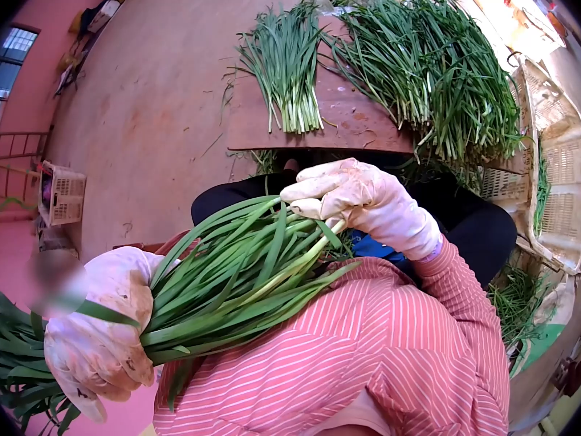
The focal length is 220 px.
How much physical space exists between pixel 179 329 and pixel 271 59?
21.94 inches

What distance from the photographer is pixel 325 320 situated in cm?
20.6

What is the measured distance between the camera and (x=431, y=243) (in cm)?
20.9

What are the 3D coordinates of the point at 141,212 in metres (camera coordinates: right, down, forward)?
(-0.847, -0.033, 1.065)

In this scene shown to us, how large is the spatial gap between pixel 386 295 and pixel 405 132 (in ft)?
1.15

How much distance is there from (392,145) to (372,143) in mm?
44

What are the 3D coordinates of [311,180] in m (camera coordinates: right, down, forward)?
(0.023, -0.041, 0.236)

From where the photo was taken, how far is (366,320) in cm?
19.5

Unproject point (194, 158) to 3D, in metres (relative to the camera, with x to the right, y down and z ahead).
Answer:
(-0.445, -0.278, 0.947)

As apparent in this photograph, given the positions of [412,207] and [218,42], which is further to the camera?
[218,42]

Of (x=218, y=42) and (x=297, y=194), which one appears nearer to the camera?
(x=297, y=194)

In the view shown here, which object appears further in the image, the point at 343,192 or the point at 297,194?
the point at 297,194

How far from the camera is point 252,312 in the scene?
6.23 inches

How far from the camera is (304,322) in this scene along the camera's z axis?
203 millimetres

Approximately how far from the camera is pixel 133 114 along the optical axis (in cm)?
110.0

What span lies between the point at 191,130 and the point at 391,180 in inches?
40.67

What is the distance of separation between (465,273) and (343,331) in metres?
0.18

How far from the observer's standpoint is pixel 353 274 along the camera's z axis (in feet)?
1.14

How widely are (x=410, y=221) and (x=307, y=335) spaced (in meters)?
0.15

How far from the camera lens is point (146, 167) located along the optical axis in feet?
3.41

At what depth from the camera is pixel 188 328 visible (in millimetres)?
120
